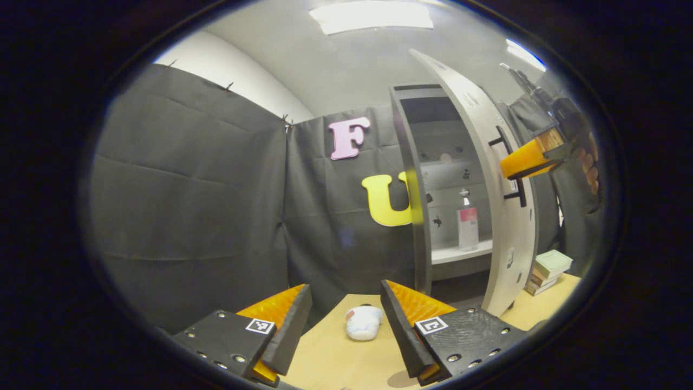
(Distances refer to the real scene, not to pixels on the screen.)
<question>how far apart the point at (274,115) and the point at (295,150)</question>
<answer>Approx. 0.49 meters.</answer>
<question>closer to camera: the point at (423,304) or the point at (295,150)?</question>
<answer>The point at (423,304).</answer>
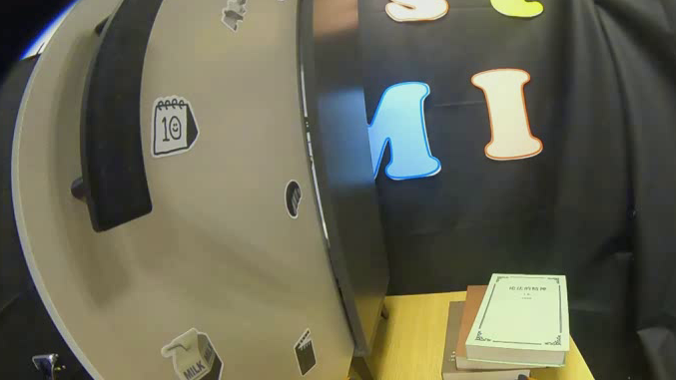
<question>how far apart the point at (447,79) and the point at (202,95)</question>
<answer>Approx. 0.72 meters.</answer>
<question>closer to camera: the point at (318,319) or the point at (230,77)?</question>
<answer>The point at (230,77).</answer>
